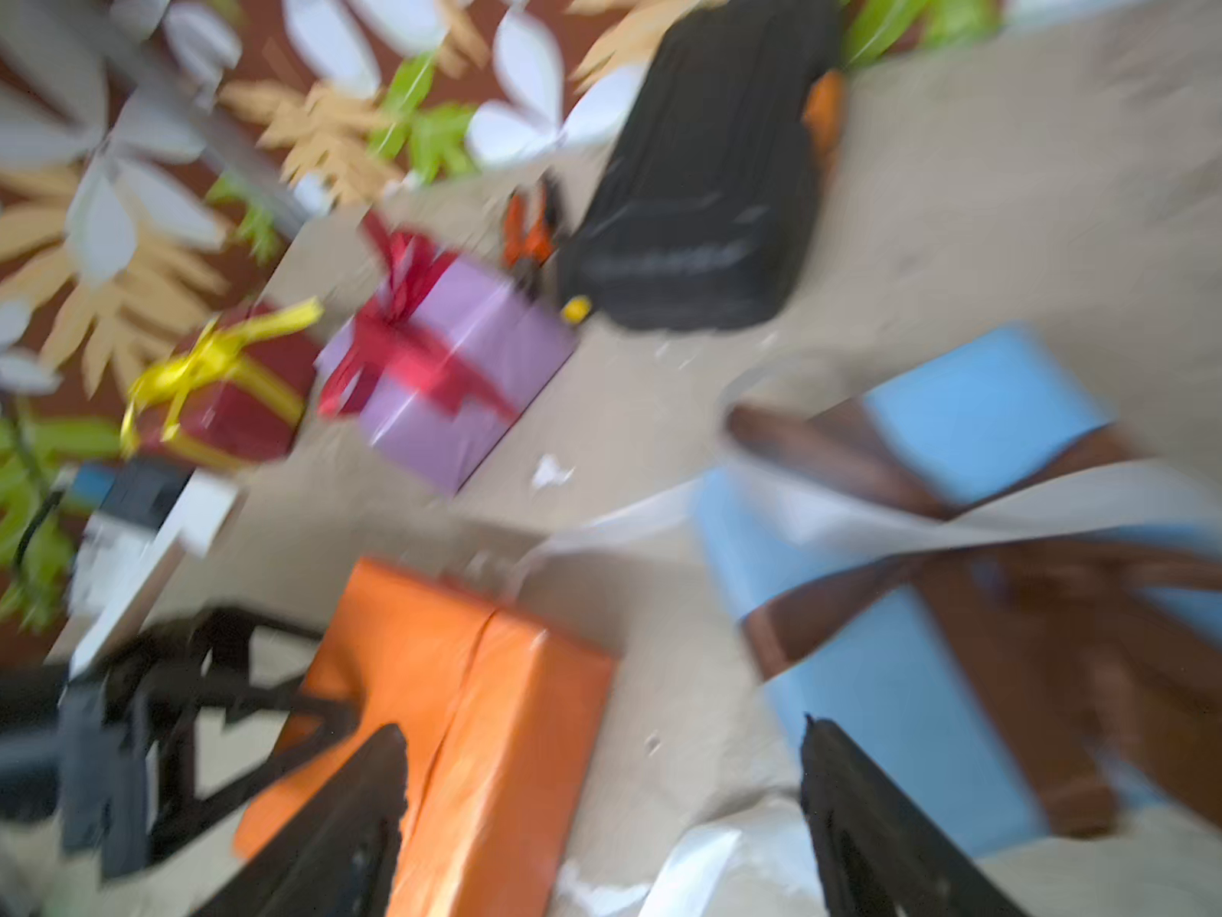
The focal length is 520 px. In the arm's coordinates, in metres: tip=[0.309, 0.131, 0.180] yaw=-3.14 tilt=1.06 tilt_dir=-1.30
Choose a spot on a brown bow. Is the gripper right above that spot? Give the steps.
Brown bow: at (998, 581)
Spot straight below the gripper: (769, 776)
Error right in the image: about 0.087 m
Error up in the image: about 0.044 m
Image right, in the arm's axes = (cos(yaw), sin(yaw)) = (cos(-3.14), sin(-3.14)) = (-1.000, -0.002)
Image up, in the arm's axes = (-sin(yaw), cos(yaw)) = (0.002, -1.000)
Move = error right * image right + error up * image up = 0.087 * (-1.000, -0.002) + 0.044 * (0.002, -1.000) = (-0.087, -0.044) m
New position = tip + move = (0.309, 0.131) + (-0.087, -0.044) = (0.222, 0.087) m
Length of the move = sqrt((-0.087)^2 + (-0.044)^2) = 0.097 m
Lined up (within 0.02 m)? 0.097 >= 0.02, so no
